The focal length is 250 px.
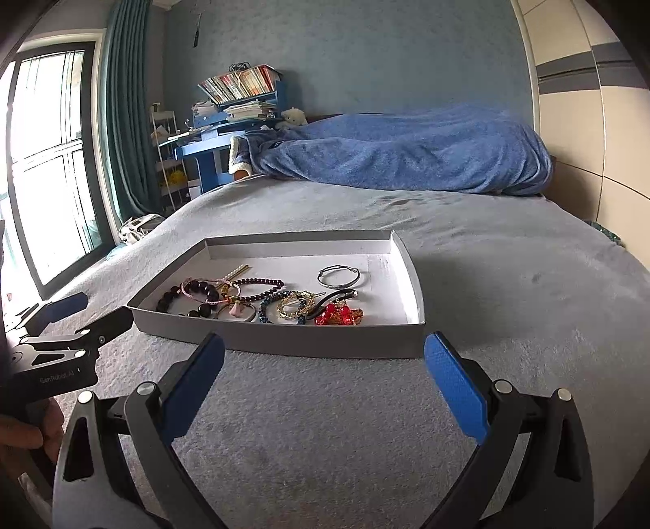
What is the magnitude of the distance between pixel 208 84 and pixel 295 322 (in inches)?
78.35

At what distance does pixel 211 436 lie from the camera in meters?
0.128

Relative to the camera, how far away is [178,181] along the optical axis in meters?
1.876

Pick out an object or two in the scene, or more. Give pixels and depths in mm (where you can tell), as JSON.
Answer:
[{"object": "black bead bracelet", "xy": [173, 297]}, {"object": "blue blanket", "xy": [406, 151], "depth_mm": 842}, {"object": "shallow grey tray", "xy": [284, 340], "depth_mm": 185}, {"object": "silver bangle", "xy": [339, 276]}]

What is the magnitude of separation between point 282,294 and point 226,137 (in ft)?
4.764

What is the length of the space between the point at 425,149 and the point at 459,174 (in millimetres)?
174

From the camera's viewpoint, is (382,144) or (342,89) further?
(342,89)

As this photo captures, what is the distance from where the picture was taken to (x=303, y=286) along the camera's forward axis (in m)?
0.287

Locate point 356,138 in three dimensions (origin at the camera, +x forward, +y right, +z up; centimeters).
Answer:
(103.9, 15.9, 59.0)

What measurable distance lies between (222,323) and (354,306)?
12.8cm

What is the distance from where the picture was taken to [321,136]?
114.1 centimetres

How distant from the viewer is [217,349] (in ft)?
0.332

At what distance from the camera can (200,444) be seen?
12.1cm

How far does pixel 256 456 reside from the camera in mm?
117

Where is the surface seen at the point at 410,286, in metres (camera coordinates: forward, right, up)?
(0.227, 0.085, -0.019)

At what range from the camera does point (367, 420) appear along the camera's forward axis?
13.8cm

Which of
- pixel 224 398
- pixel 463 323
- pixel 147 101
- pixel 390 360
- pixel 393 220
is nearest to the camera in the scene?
pixel 224 398

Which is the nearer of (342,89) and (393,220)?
(393,220)
